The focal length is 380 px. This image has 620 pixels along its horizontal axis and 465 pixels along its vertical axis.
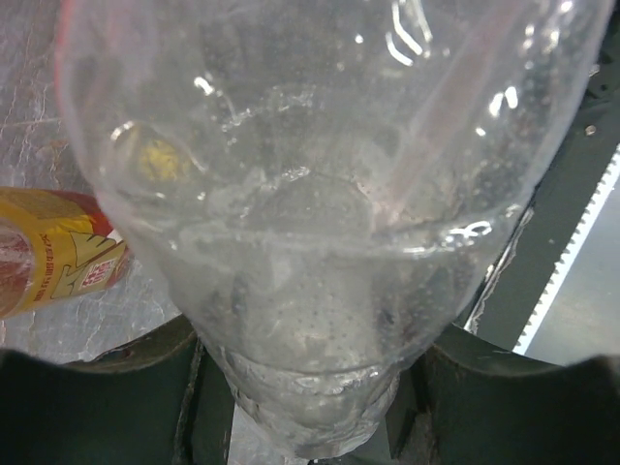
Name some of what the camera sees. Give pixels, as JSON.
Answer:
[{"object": "clear bottle", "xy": [310, 195]}]

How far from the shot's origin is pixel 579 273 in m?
0.356

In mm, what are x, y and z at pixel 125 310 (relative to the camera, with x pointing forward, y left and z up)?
(304, 153, -62)

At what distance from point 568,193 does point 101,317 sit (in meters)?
0.425

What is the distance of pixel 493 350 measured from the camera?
0.077 m

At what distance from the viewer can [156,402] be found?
0.064m

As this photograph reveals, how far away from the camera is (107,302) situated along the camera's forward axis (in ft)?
0.990

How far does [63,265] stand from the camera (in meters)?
0.190

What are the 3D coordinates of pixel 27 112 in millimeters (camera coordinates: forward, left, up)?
(292, 224, 94)

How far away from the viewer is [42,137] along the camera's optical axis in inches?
11.55

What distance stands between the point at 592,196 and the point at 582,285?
0.085 m

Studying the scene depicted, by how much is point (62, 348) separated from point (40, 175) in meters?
0.137

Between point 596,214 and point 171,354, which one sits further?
point 596,214

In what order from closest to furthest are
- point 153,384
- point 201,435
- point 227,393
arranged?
point 153,384, point 201,435, point 227,393

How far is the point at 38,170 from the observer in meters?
0.293

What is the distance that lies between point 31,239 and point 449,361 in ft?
0.602

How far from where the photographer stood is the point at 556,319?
1.160 feet

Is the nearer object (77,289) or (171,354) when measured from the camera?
(171,354)
